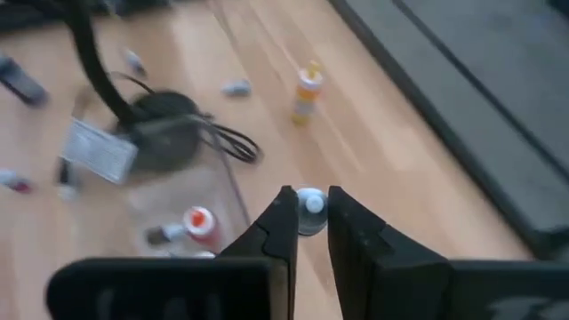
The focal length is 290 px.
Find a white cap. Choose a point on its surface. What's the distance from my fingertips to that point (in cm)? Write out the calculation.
Where the fingertips would meet: at (311, 209), depth ≈ 10.9 cm
White cap: at (198, 217), depth ≈ 28.8 cm
Forward = object depth − fingertip depth = 28.8 − 10.9 = 17.9 cm
Right of the fingertips ≈ -9.5 cm
Down from the fingertips ≈ 3.9 cm
Straight-line distance = √(forward² + right² + down²) = √(17.9² + (-9.5)² + 3.9²) = 20.6 cm
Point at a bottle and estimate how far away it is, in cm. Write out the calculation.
Pixel: (311, 76)
Opposite edges: (296, 91), (317, 95)
Size in the image = √((317 − 296)² + (95 − 91)²) = 21 px
True size ≈ 3.0 cm
Distance = focal length × true size ÷ size in the image = 290 × 3.0 ÷ 21 = 41.4 cm
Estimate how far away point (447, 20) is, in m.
1.983
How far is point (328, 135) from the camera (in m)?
0.462
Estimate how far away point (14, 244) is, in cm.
35.4
